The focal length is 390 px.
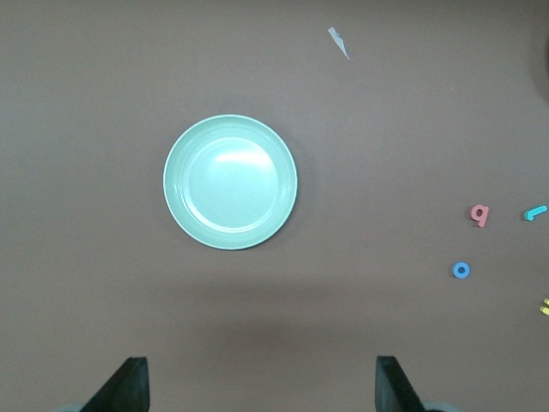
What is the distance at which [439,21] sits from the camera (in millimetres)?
575

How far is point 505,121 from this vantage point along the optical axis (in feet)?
1.890

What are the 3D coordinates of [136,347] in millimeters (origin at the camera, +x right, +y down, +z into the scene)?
(-218, 225, 609)

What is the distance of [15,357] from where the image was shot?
617 mm

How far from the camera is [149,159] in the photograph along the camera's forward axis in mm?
598

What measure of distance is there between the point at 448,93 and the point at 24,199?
0.671 meters

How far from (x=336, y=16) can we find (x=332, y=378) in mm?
557

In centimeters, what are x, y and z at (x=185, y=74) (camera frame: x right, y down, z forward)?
(-13.4, -19.8, 59.2)

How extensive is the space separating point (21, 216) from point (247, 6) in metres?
0.473

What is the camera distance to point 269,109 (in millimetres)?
589

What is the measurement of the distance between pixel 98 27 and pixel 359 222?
0.492 meters

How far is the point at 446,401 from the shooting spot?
0.592 m

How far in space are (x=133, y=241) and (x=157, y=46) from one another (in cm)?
29.8

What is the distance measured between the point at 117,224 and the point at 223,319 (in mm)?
221

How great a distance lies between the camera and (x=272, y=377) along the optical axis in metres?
0.602

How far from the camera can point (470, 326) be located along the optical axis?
0.588m

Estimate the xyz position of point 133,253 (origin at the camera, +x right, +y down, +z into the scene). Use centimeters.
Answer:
(-21.9, 7.4, 60.4)

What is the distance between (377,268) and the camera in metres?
0.590
